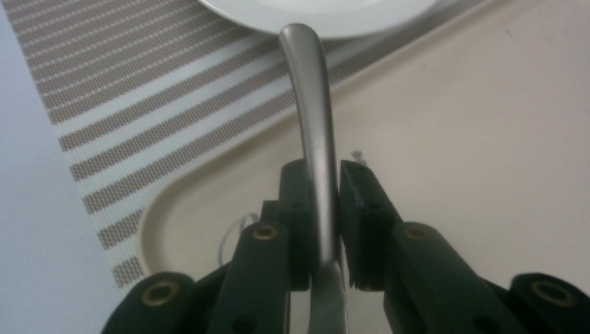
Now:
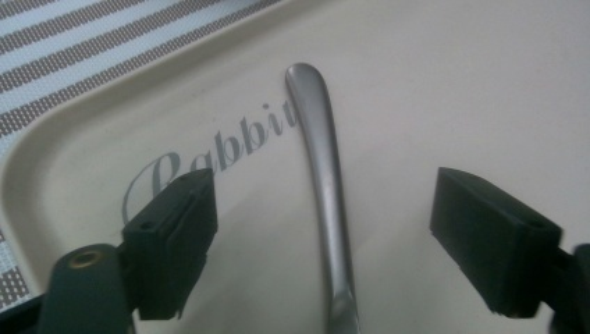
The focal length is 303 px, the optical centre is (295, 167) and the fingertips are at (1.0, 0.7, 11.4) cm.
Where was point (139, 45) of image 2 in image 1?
[219, 118]
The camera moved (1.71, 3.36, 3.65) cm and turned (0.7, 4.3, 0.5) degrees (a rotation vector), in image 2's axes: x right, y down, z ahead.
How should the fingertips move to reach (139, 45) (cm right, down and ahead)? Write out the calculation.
Match in image 1: (219, 118)
Lens distortion: small
Without the rotation = (219, 118) rotated by (-0.7, -4.3, -0.5) degrees = (194, 122)
Shift in y = 122 - 45 = 77 px
Pixels from centre = 122 - 167 = -45 px
Depth = (focal length · move down - pixels from centre · move ahead) / shift = (303 · 3.36 - (-45) · 3.65) / 77 = (1018.08 - (-164.25)) / 77 = 1182.33 / 77 = 15.4 cm
Right of the camera = (x - centre x) · depth / focal length = (139 - 295) · 15.4 / 303 = -7.9 cm
Down from the camera = (y - centre y) · depth / focal length = (45 - 167) · 15.4 / 303 = -6.2 cm
Offset = (right, down, depth) - fingertips = (-7.9, -6.2, 15.4) - (1.0, 0.7, 11.4) = (-8.9, -6.9, 4.0) cm
Between the fingers? no
